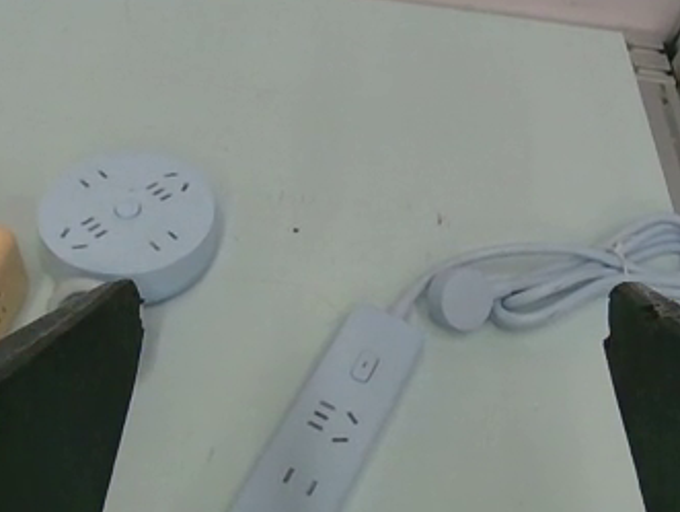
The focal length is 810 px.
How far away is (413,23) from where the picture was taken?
64.6 centimetres

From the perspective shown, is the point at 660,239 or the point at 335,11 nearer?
the point at 660,239

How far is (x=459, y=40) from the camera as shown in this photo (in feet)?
2.101

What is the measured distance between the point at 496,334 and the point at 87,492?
0.375 m

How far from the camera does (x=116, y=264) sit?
0.442 m

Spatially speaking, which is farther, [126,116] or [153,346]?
[126,116]

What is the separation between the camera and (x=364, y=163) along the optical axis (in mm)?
550

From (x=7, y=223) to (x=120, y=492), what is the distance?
0.608 ft

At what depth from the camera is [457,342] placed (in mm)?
473

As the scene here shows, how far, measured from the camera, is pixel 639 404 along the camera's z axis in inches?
5.09

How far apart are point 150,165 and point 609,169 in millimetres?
319

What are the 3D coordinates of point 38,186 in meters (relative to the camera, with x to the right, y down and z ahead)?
(-0.189, -0.044, 0.510)

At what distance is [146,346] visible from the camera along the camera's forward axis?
1.483ft

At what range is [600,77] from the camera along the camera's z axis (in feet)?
2.075

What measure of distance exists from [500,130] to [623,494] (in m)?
0.271

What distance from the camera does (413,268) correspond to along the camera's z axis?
19.79 inches

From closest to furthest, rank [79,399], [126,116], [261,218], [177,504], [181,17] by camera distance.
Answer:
1. [79,399]
2. [177,504]
3. [261,218]
4. [126,116]
5. [181,17]

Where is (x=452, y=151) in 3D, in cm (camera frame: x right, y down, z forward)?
(8.0, -7.5, 56.5)

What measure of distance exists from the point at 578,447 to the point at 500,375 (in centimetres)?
5.7

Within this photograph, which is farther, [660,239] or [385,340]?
[660,239]

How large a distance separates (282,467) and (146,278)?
129 mm

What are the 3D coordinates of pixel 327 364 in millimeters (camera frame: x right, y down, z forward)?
(-6, 57, 427)

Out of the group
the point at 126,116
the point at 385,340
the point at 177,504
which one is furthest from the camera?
the point at 126,116
